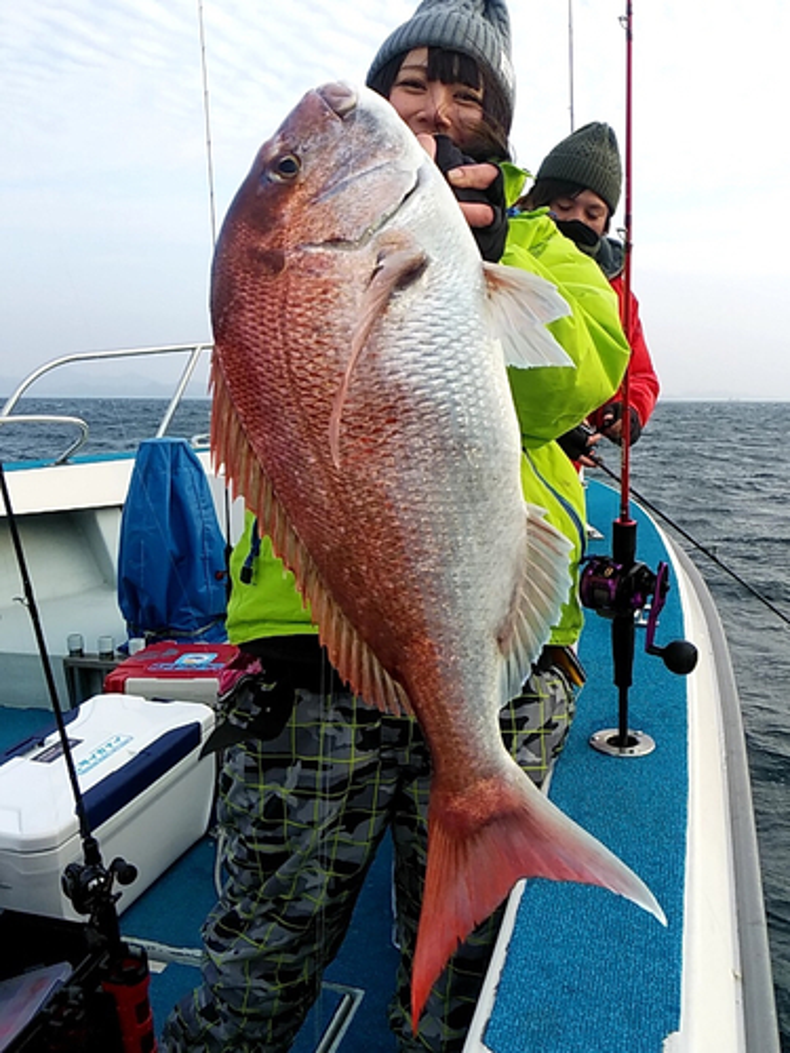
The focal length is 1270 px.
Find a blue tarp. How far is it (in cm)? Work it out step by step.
Position in the image: (171, 548)
Opposite edges: (163, 439), (178, 639)
Span in pixels = sqrt((178 - 163)**2 + (639 - 439)**2) = 201 px
True span ~ 55.6 cm
Depth = focal length * true span / span in pixels = 1270 * 55.6 / 201 = 351.3 cm
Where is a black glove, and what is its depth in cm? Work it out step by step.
Position in the image: (479, 196)
Opposite edges: (443, 135), (504, 249)
Span in pixels = sqrt((504 - 443)**2 + (249 - 135)**2) = 129 px
True span ~ 15.8 cm
Depth = focal length * true span / span in pixels = 1270 * 15.8 / 129 = 155.6 cm
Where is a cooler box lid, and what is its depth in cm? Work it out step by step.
Position in the image: (171, 664)
Opposite edges: (106, 677), (237, 651)
Span in pixels = sqrt((237 - 106)**2 + (677 - 651)**2) = 134 px
True span ~ 32.0 cm
Depth = focal length * true span / span in pixels = 1270 * 32.0 / 134 = 303.3 cm
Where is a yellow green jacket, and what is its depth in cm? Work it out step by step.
Position in the image: (536, 426)
Opposite edges: (245, 641), (616, 300)
Span in pixels = sqrt((616 - 245)**2 + (641 - 300)**2) = 504 px
True span ~ 66.2 cm
Depth = focal length * true span / span in pixels = 1270 * 66.2 / 504 = 166.8 cm
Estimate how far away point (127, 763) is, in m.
2.494
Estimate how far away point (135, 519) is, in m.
3.523
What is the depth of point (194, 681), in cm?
293.8
